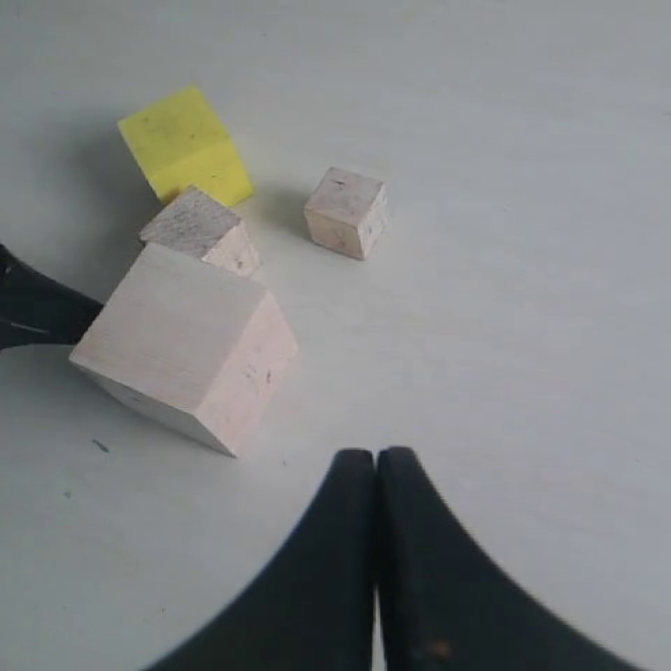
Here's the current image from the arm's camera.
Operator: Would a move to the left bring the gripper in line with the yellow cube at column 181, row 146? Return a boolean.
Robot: true
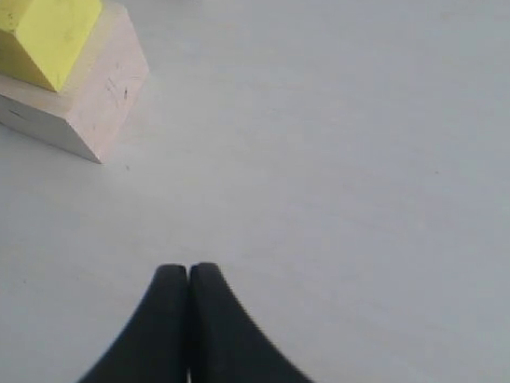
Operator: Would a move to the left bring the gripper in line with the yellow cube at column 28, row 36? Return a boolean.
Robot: true
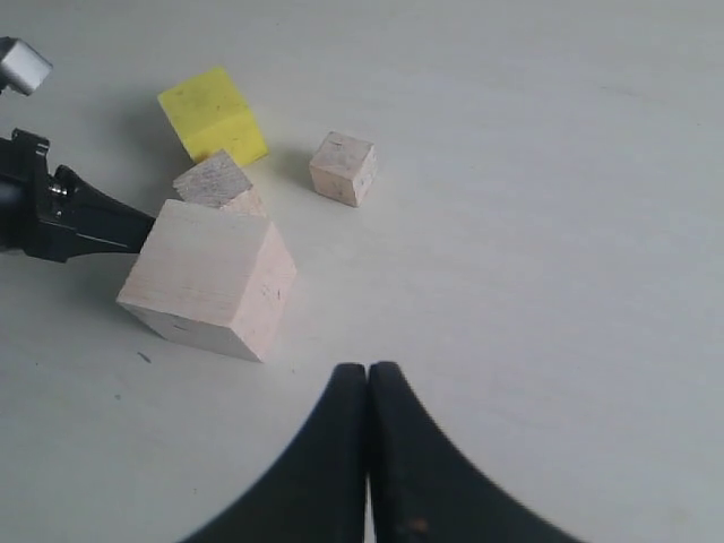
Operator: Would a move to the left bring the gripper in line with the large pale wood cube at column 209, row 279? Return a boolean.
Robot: true
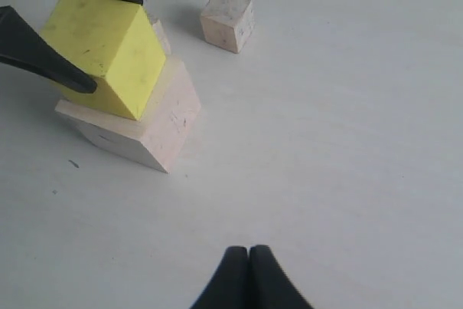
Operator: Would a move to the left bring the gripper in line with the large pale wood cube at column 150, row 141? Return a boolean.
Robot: true
